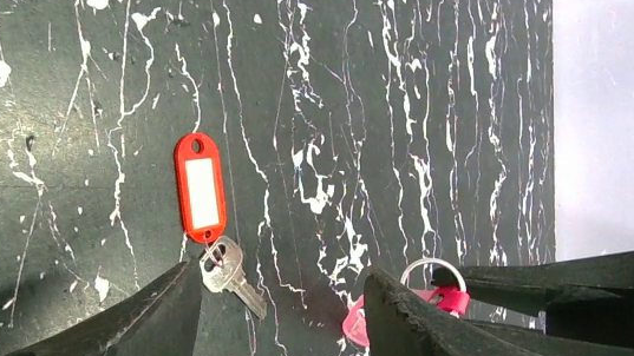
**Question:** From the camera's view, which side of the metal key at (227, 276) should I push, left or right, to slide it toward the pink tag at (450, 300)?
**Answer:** left

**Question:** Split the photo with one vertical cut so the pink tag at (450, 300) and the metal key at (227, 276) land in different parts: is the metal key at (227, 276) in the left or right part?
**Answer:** left

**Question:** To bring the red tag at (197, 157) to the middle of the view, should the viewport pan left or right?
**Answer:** left

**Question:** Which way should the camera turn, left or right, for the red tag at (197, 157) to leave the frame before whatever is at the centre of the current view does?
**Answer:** right

